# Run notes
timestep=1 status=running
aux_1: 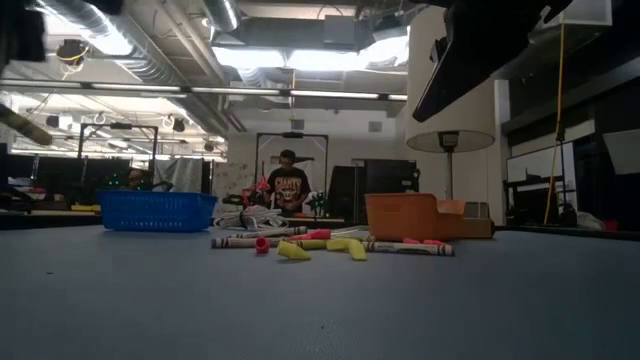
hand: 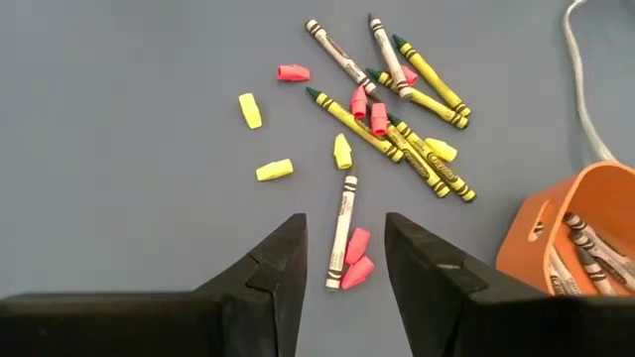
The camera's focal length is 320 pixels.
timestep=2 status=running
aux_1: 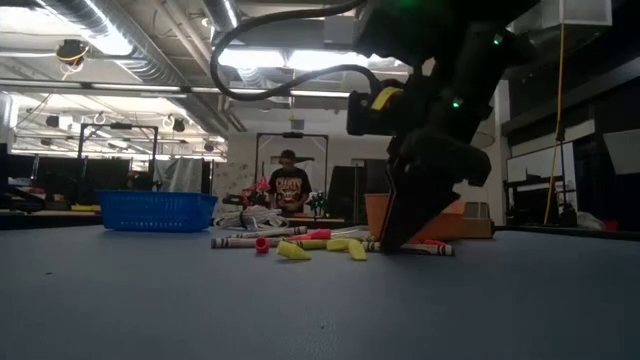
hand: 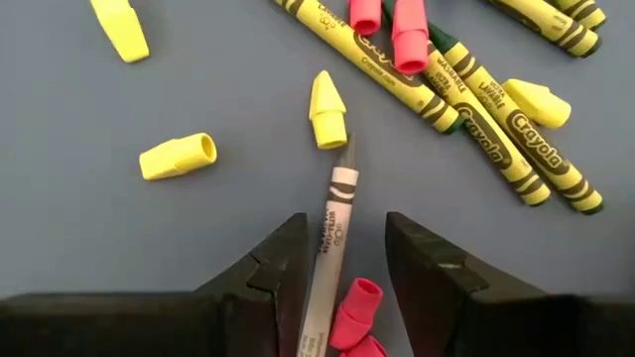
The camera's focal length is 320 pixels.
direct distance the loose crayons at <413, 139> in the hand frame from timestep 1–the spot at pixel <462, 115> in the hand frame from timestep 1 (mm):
49
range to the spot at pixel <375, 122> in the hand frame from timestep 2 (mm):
114
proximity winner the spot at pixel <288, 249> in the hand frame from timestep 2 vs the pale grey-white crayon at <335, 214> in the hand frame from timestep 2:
spot at pixel <288, 249> in the hand frame from timestep 2
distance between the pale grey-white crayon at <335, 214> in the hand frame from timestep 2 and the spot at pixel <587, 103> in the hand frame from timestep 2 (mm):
108
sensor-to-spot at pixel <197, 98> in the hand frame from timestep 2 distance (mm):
108
